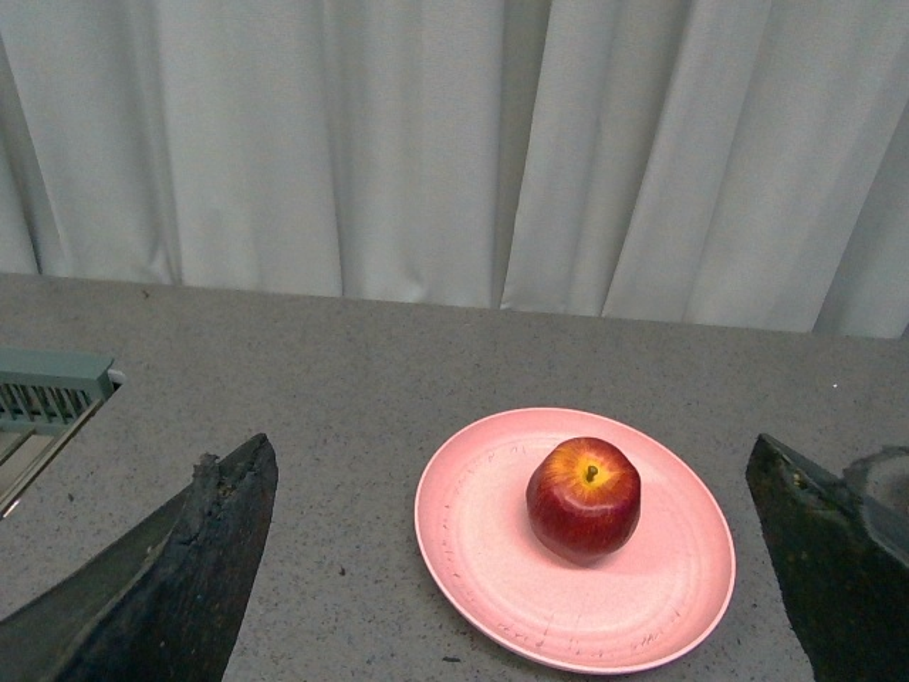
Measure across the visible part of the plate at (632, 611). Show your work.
Actual size ≈ 22.3 cm
Edge pixels: (426, 467), (722, 615)
Size in the image = √((722 − 426)² + (615 − 467)²) = 331 px
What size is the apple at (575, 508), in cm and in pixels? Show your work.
Actual size ≈ 8.2 cm
Edge pixels: (541, 543), (627, 458)
Size in the image = √((627 − 541)² + (543 − 458)²) = 121 px
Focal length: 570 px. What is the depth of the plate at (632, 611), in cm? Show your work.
Distance from the camera = focal length × actual size ÷ size in the image = 570 × 22.3 ÷ 331 = 38.4 cm
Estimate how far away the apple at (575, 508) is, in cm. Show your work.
Distance from the camera = focal length × actual size ÷ size in the image = 570 × 8.2 ÷ 121 = 38.6 cm
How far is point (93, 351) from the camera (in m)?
0.604
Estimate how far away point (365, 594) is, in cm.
38.1
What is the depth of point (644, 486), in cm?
45.8
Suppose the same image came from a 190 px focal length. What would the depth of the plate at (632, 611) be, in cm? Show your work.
Distance from the camera = focal length × actual size ÷ size in the image = 190 × 22.3 ÷ 331 = 12.8 cm
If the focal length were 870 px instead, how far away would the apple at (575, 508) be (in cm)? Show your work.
Distance from the camera = focal length × actual size ÷ size in the image = 870 × 8.2 ÷ 121 = 59.0 cm
